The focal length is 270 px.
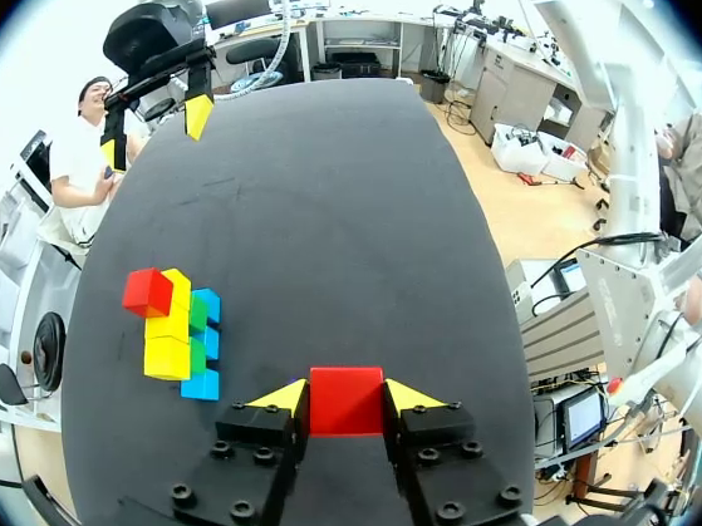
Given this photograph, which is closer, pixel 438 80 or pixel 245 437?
pixel 245 437

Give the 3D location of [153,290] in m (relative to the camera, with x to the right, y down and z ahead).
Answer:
(-0.146, 0.018, 0.156)

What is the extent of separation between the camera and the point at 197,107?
0.17 metres

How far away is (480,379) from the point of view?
227 millimetres

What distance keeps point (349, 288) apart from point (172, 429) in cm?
26.0

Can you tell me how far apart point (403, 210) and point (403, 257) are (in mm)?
72

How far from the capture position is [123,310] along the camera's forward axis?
10.38 inches

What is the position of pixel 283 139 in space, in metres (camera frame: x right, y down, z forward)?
(-0.116, -0.217, 0.417)

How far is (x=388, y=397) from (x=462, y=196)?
329 mm

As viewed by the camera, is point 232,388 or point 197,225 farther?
point 197,225

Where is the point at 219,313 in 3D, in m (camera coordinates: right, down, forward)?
(-0.146, 0.054, 0.264)

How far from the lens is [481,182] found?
144.5 cm

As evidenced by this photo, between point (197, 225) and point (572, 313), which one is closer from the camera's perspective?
point (197, 225)

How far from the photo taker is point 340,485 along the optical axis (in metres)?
0.18

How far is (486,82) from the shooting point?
4.632ft

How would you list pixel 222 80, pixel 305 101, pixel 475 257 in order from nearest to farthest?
pixel 475 257 < pixel 305 101 < pixel 222 80

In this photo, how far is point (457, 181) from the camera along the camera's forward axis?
36.3cm

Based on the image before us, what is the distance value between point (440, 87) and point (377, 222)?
2193 millimetres

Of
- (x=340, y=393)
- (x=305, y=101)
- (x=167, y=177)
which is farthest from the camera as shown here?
(x=305, y=101)

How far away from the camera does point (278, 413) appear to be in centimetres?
7.1

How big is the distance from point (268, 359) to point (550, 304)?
0.89 m

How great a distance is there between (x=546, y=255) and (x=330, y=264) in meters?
1.44

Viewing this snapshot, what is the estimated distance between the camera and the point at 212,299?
10.05 inches
